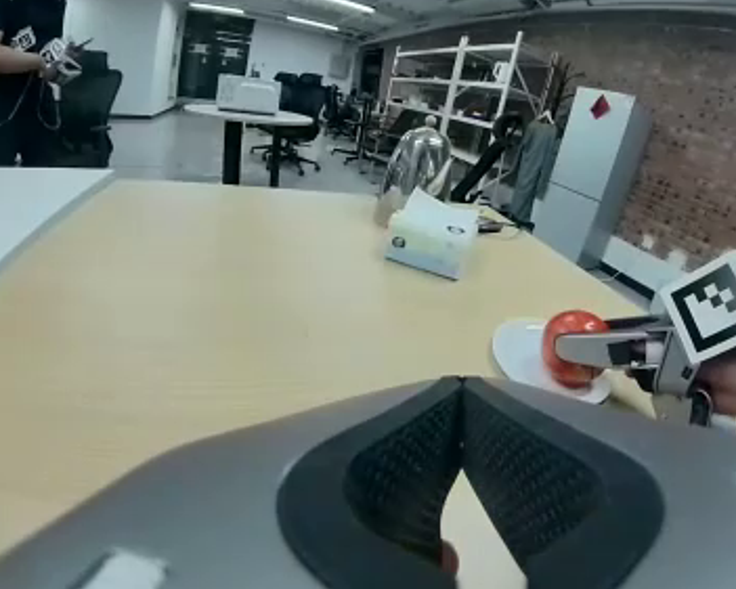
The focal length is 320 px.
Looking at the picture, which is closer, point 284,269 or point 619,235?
point 284,269

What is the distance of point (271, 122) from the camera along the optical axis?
200.3 centimetres

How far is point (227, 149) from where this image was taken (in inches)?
86.09

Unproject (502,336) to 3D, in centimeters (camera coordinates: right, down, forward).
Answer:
(16.1, 5.6, 37.0)

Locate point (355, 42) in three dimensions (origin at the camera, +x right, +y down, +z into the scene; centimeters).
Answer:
(-51.2, -482.5, 508.5)

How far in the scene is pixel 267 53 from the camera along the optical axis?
16.733 feet

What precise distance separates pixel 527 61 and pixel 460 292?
3553 mm

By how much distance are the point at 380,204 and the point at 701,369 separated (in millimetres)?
592

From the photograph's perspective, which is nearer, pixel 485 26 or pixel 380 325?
pixel 380 325

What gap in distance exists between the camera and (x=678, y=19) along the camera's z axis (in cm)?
113.4

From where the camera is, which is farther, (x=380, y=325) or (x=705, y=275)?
(x=380, y=325)

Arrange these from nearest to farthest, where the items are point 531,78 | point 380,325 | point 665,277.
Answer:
point 380,325 < point 665,277 < point 531,78

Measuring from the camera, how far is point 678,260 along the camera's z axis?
1.77m

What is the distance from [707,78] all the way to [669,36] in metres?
0.54

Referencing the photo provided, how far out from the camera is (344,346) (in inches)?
13.88

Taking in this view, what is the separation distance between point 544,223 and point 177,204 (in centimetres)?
260.6

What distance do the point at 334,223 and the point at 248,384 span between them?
15.56 inches

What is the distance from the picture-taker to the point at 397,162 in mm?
594

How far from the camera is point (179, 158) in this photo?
3472mm

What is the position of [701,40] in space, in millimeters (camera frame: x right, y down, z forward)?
(2507, -1910, 1049)

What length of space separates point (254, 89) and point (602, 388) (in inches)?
100.41

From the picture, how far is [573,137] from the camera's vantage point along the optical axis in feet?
6.26

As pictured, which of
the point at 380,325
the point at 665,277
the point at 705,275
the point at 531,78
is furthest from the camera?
the point at 531,78
